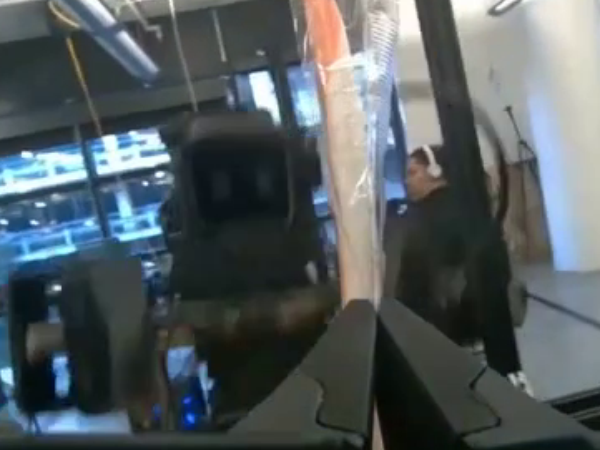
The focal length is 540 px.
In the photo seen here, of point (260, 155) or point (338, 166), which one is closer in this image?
point (338, 166)

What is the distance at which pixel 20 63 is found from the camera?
4.60m

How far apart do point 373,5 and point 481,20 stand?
5.18 metres

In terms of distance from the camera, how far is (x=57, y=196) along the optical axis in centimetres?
461.1

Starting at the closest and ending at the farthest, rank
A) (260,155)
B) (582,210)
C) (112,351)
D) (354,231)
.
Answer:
1. (354,231)
2. (112,351)
3. (260,155)
4. (582,210)

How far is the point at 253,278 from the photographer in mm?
224

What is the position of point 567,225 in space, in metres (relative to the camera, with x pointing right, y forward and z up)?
(2.338, 4.563, 0.000)

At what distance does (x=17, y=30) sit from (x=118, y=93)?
0.95m

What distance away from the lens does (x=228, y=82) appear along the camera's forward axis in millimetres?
4637

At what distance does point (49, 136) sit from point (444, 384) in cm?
506.6

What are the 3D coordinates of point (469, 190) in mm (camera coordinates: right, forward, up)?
(220, 688, 45)

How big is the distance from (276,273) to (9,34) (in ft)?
17.01

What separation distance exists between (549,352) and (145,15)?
13.006 feet

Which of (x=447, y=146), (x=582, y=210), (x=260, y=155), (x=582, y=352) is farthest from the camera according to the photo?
(x=582, y=210)

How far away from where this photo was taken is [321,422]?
0.06 meters

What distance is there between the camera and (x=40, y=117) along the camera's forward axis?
460.9cm

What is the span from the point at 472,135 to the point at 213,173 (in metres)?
0.54

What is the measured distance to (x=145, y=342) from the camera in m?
0.18

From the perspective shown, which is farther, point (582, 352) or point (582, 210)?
point (582, 210)

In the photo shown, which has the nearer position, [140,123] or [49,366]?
[49,366]

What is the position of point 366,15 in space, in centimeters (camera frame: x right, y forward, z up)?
(1.5, 12.1, 4.7)

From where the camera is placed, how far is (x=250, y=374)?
212 millimetres

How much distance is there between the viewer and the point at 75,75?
181.54 inches
